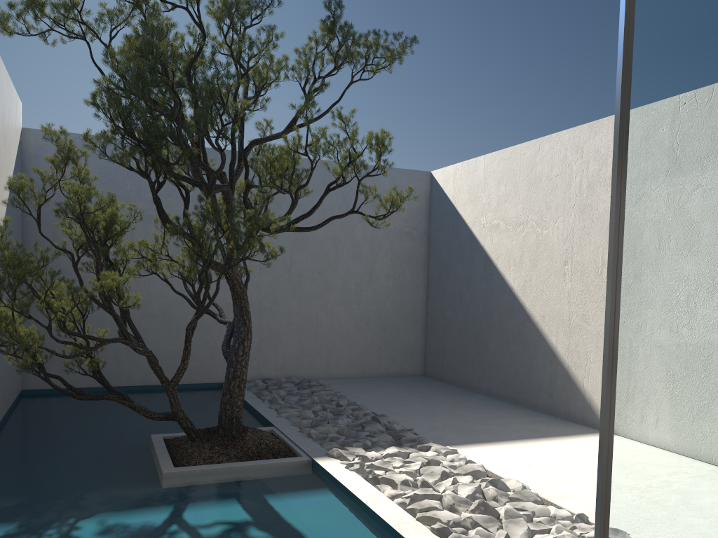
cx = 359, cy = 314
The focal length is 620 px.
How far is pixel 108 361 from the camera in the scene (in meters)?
6.91

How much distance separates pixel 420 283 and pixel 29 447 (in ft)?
17.0

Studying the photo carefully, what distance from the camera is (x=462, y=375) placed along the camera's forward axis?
757 centimetres

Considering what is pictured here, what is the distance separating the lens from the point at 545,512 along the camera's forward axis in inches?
133

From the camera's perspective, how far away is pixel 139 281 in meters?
6.98

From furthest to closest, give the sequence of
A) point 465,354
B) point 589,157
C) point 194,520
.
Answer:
1. point 465,354
2. point 589,157
3. point 194,520

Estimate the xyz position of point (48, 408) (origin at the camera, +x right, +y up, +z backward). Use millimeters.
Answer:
(-2982, -905, -5961)

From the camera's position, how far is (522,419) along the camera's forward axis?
5.80 metres

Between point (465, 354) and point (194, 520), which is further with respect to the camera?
point (465, 354)

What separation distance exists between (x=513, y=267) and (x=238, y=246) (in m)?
3.67

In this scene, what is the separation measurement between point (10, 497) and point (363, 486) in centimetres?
204

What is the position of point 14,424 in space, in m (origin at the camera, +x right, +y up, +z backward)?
(-2.93, -0.94, -5.27)

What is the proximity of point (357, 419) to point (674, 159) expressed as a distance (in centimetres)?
393

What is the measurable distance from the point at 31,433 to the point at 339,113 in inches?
140

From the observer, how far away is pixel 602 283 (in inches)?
216

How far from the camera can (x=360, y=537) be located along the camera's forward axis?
124 inches

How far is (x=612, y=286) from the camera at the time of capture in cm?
199

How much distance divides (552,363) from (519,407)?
0.63 m

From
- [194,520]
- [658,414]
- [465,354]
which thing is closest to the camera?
[658,414]

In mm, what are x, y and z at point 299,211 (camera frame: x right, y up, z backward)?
(-740, 1260, -7651)

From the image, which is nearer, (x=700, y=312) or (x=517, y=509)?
(x=700, y=312)

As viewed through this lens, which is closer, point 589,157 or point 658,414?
point 658,414

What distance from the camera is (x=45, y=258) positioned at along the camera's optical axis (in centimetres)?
335
